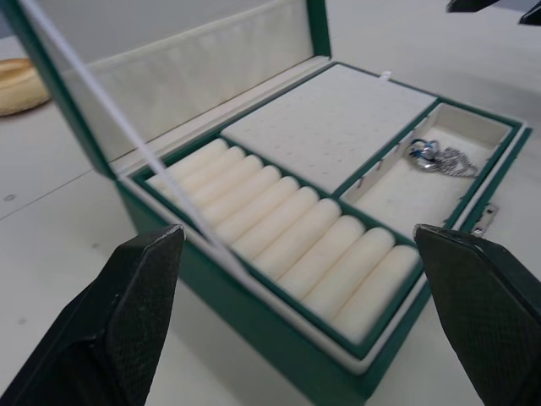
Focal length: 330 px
In this photo, does the spot at x=313, y=258 lie less than 20 centimetres from the point the shot was taken from? True or false?
true

Depth reading at the spot at x=288, y=147 in centimeters?
21.3 centimetres

Estimate how far the spot at x=313, y=258 lies from the spot at x=492, y=139 in the physical scene. (Unit: centimeters)
17.9 centimetres

